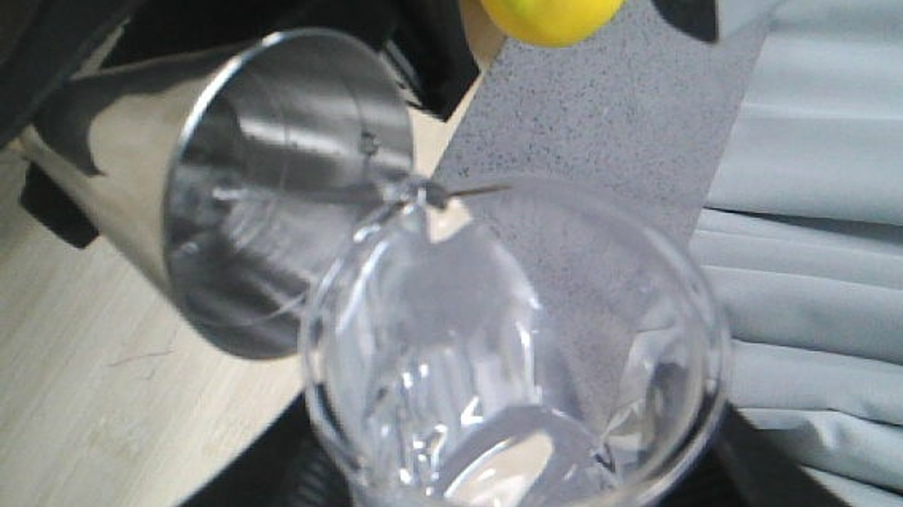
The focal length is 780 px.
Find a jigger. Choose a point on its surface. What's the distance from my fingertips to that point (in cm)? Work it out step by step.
Where the fingertips would meet: pixel (519, 424), depth ≈ 11.7 cm
Jigger: pixel (228, 166), depth ≈ 11.8 cm
Ahead = object depth - fingertip depth = 11.8 - 11.7 = 0.1 cm
Right of the fingertips ≈ -4.4 cm
Down from the fingertips ≈ -3.9 cm
Distance = √(ahead² + right² + down²) = √(0.1² + (-4.4)² + (-3.9)²) = 5.9 cm
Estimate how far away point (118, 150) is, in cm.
10.3
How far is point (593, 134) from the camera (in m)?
0.471
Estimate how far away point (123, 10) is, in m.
0.119
